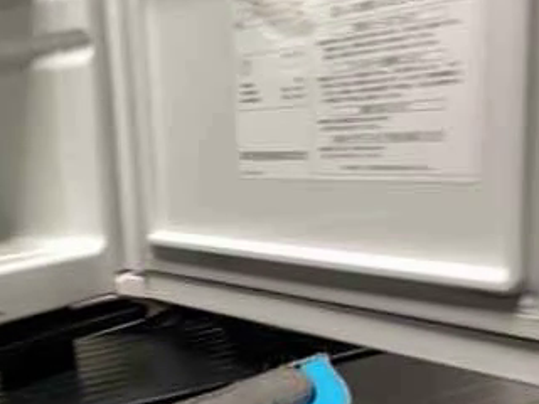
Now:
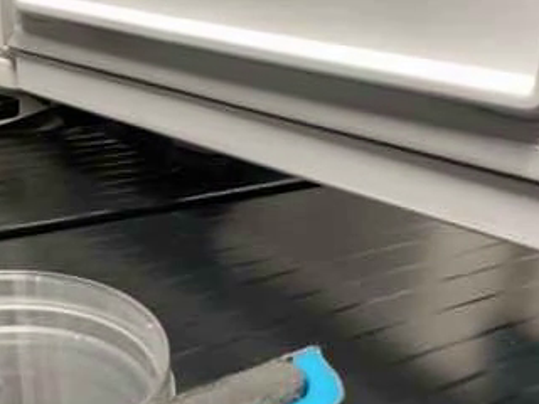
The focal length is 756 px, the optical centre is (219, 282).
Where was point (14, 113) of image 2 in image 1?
[144, 315]
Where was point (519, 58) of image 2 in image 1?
[494, 259]
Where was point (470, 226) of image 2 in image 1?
[485, 372]
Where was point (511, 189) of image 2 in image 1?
[506, 344]
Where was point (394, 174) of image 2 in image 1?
[428, 340]
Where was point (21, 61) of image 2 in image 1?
[151, 278]
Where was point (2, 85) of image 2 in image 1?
[136, 295]
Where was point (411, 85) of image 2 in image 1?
[427, 279]
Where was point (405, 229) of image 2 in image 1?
[455, 382]
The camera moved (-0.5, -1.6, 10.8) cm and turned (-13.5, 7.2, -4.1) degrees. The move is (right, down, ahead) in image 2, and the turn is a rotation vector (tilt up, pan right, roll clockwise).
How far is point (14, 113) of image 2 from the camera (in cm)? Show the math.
In image 1: (144, 315)
Lens distortion: small
With the camera's turn undone = (144, 315) rotated by (13.5, -7.2, 4.1) degrees = (48, 124)
Shift in x = 48 − 14 = 34 px
Pixels from centre = 48 − 219 = -171 px
Depth = (focal length × move right − pixels from centre × move ahead) / shift = (756 × (-0.5) − (-171) × 10.8) / 34 = (-378 − (-1846.8)) / 34 = 1468.8 / 34 = 43.2 cm
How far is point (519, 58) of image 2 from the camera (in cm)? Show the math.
In image 1: (494, 259)
Lens distortion: small
With the camera's turn undone = (494, 259) rotated by (13.5, -7.2, 4.1) degrees = (405, 97)
Shift in x = 405 − 519 = -114 px
Pixels from centre = 405 − 219 = 186 px
Depth = (focal length × move right − pixels from centre × move ahead) / shift = (756 × (-0.5) − 186 × 10.8) / (-114) = (-378 − 2008.8) / (-114) = -2386.8 / (-114) = 20.9 cm
